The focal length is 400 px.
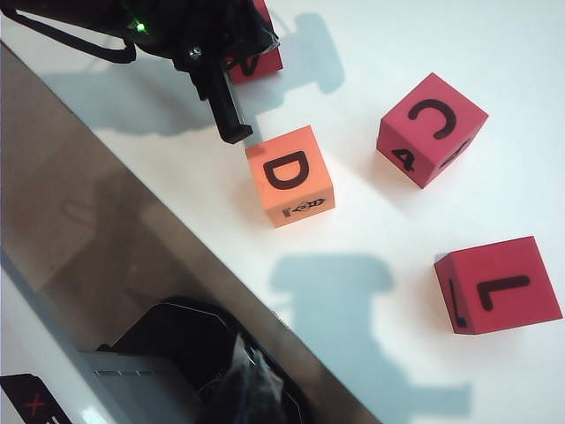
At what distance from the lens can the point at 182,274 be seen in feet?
3.706

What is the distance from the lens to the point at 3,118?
1.377 m

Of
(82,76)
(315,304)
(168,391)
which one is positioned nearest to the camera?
(315,304)

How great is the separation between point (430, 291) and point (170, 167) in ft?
0.771

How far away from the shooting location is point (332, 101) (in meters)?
0.348

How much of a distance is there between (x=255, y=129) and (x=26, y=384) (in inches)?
10.73

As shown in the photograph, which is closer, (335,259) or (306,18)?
(335,259)

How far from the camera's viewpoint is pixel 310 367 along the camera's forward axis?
1022mm

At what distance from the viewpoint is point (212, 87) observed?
0.782 feet

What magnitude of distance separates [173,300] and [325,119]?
82.5cm

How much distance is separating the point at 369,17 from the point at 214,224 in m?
0.233

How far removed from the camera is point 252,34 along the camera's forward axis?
0.785 feet

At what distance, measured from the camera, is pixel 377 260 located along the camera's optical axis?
1.001 feet

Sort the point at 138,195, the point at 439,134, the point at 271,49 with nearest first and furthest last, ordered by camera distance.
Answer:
1. the point at 439,134
2. the point at 271,49
3. the point at 138,195

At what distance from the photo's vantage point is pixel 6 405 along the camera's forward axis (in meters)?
0.306

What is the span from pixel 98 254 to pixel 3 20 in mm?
862

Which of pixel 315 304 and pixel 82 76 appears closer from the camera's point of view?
pixel 315 304

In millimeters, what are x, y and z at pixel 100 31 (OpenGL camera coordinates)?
(-94, 90, -202)

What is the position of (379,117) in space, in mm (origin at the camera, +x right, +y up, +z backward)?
(77, 79, -338)

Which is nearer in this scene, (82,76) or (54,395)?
(54,395)

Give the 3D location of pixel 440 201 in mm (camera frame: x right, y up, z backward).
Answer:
(118, 7, -311)

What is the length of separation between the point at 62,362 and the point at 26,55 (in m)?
0.305

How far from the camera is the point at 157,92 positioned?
1.231 feet
